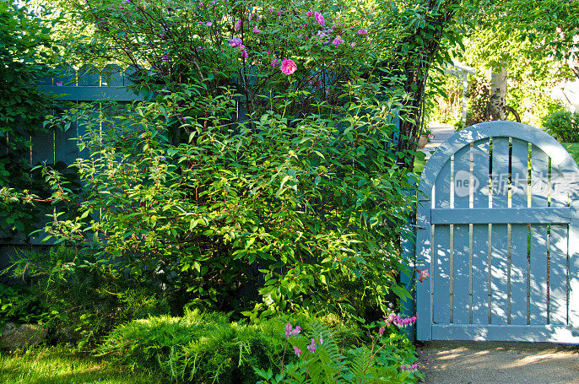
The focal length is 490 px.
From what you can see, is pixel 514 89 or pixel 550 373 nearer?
pixel 550 373

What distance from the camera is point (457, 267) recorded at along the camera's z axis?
3.56 metres

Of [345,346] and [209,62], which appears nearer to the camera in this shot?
[345,346]

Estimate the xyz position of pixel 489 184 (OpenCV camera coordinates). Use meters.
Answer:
(1.46, -0.06, 3.51)

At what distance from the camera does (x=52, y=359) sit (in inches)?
126

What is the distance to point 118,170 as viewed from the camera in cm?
288

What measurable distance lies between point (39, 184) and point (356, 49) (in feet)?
8.53

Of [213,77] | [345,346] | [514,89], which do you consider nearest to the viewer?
[345,346]

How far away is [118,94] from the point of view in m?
3.94

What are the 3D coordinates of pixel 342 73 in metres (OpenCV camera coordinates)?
(0.37, -0.83, 3.41)

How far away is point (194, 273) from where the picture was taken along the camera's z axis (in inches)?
129

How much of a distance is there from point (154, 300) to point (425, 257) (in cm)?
190

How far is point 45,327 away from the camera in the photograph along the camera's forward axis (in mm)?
3405

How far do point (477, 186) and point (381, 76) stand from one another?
1.07 m

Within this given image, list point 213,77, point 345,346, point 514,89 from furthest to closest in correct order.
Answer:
point 514,89 > point 213,77 > point 345,346

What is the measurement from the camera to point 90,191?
3173 millimetres

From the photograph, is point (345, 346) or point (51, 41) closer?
point (345, 346)

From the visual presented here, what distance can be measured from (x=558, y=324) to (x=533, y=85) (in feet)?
43.7

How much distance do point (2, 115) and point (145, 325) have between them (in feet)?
6.80

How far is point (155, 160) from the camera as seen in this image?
9.14 ft

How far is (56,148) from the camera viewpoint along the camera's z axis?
4043 millimetres

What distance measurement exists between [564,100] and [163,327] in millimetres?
18991

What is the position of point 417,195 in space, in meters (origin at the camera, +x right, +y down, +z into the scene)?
(0.93, 0.02, 3.49)
